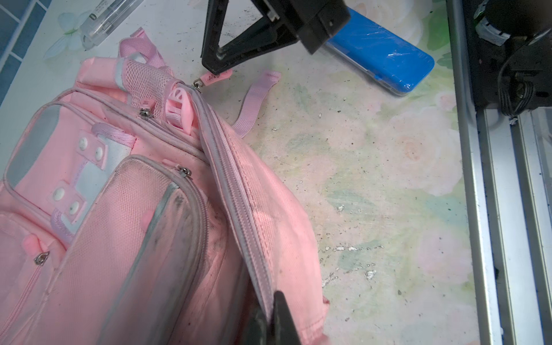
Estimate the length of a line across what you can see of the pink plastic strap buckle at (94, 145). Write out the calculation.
Actual size ~ 2.4 cm
Opposite edges: (86, 158), (99, 139)
Size in the image = sqrt((99 - 86)**2 + (158 - 139)**2) = 23 px
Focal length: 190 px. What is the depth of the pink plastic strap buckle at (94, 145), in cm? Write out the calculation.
Depth = focal length * actual size / size in the image = 190 * 2.4 / 23 = 19.8 cm
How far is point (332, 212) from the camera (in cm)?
21.2
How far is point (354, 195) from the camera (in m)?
0.213
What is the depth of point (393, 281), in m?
0.188
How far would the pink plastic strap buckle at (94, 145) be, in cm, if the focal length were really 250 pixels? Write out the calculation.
Depth = focal length * actual size / size in the image = 250 * 2.4 / 23 = 26.1 cm
